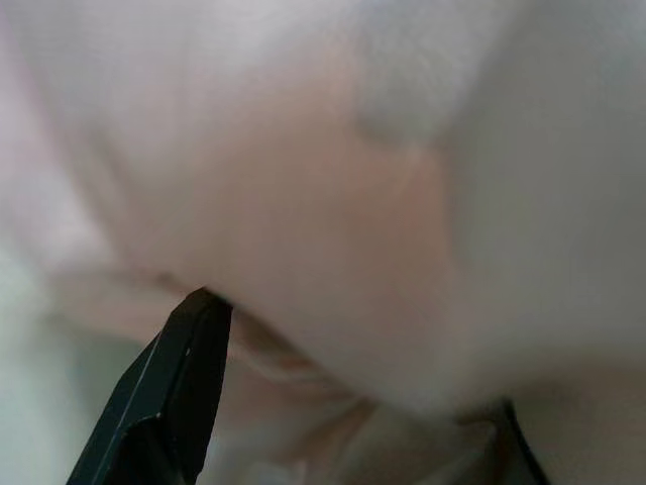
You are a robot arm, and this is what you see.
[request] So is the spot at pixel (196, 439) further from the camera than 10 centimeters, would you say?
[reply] no
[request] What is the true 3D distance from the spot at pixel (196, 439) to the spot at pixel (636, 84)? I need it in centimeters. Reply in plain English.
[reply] The distance of the spot at pixel (196, 439) from the spot at pixel (636, 84) is about 12.7 centimeters.
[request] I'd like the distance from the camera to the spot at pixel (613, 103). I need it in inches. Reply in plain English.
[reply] The estimated depth of the spot at pixel (613, 103) from the camera is 4.0 inches.
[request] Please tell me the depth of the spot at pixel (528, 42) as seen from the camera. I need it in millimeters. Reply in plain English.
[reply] The spot at pixel (528, 42) lies at roughly 105 millimeters from the camera.
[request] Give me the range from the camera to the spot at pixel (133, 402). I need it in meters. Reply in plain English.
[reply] The spot at pixel (133, 402) appears at a camera distance of 0.069 meters.
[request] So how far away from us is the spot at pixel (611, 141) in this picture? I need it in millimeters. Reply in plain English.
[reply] The camera sees the spot at pixel (611, 141) at a depth of 103 millimeters.
